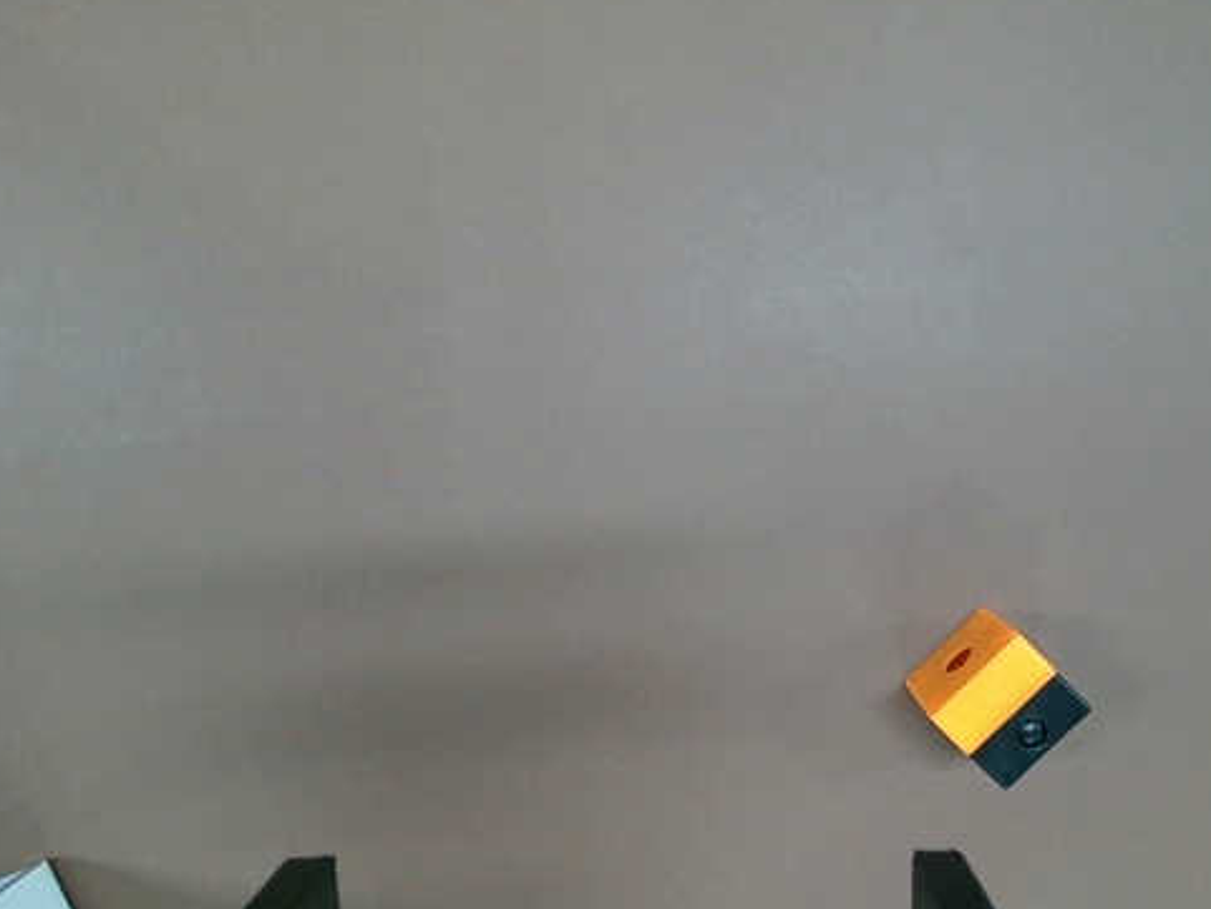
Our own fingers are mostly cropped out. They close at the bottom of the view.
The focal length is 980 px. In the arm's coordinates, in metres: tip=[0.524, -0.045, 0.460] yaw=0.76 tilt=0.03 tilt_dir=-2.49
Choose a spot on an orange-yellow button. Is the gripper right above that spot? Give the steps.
Orange-yellow button: pixel (983, 673)
Where the gripper would land: (686, 524)
Error right in the image ≈ 0.171 m
Error up in the image ≈ -0.080 m
Image right, in the arm's axes = (cos(yaw), sin(yaw)) = (cos(0.76), sin(0.76)) = (0.725, 0.689)
Image up, in the arm's axes = (-sin(yaw), cos(yaw)) = (-0.689, 0.725)
Move = error right × image right + error up × image up = 0.171 × (0.725, 0.689) + (-0.080) × (-0.689, 0.725) = (0.179, 0.060) m
Target = tip + move = (0.524, -0.045) + (0.179, 0.060) = (0.703, 0.015) m
Distance to move = √(0.179² + 0.060²) = 0.189 m
Lined up (within 0.02 m)? 0.189 ≥ 0.02, so no
